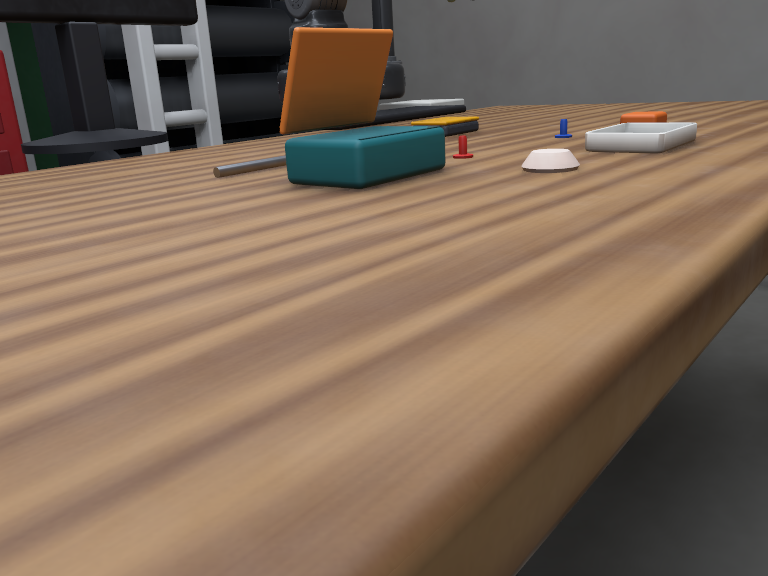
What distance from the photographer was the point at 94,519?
0.161 meters

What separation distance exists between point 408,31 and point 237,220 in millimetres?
2888

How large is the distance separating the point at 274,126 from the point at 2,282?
9.638 ft

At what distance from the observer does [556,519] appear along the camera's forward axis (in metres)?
0.214

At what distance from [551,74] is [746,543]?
6.794ft

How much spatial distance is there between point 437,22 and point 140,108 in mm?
1405

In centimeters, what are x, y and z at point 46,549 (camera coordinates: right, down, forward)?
(-7.6, 5.9, 15.2)

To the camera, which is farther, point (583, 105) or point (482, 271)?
point (583, 105)

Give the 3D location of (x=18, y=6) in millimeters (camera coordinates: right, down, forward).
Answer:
(-611, -470, 1123)

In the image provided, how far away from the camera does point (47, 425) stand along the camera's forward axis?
0.209 m

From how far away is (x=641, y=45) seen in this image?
2520 millimetres

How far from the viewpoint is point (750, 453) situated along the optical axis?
1.444 m

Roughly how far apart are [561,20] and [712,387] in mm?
1632

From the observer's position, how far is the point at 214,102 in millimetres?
2538

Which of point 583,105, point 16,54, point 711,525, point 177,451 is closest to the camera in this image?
point 177,451

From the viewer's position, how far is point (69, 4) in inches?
46.72

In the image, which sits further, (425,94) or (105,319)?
(425,94)

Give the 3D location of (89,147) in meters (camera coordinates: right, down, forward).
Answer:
(-0.512, -0.244, 1.169)

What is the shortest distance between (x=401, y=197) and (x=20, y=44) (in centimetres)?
383.8

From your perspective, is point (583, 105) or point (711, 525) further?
point (583, 105)

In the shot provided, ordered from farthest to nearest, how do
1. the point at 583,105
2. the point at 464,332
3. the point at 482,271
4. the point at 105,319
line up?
the point at 583,105
the point at 482,271
the point at 105,319
the point at 464,332

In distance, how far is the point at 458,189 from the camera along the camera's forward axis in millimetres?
582

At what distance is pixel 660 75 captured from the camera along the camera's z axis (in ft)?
8.222
